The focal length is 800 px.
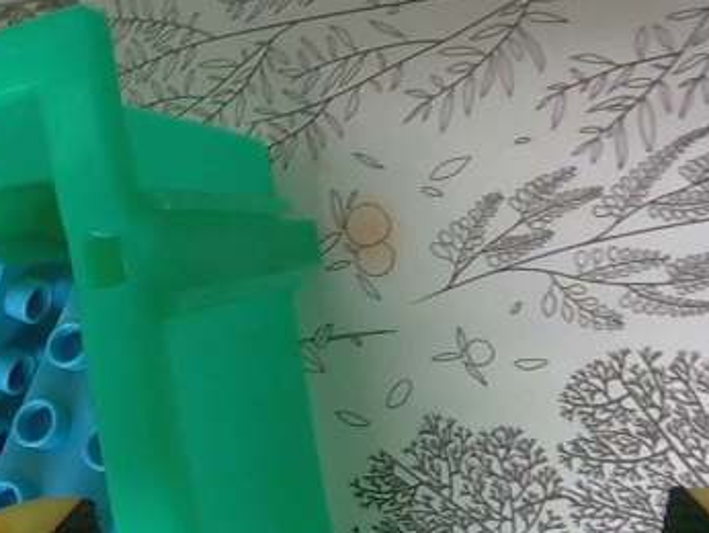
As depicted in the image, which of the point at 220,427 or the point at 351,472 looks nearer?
the point at 220,427

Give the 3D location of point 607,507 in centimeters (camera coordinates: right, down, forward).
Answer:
(5.2, 4.9, 16.5)

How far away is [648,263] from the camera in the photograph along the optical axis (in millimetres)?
160

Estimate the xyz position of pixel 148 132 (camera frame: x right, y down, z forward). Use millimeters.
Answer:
(-34, -22, 130)

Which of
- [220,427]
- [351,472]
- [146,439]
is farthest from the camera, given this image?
[351,472]

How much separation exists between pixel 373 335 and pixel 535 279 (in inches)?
1.47

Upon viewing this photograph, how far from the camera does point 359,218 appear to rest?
178 millimetres

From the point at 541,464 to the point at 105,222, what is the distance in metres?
0.106

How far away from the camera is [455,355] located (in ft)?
0.567

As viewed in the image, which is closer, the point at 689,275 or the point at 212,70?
the point at 689,275

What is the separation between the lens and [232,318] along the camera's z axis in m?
0.145

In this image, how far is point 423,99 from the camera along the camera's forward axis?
0.172 m

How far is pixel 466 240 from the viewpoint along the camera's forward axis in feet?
0.560

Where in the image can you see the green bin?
(193, 411)

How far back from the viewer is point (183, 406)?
4.79 inches

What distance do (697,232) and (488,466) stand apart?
0.065m

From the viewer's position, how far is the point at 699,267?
0.157m

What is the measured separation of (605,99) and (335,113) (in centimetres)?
5.8
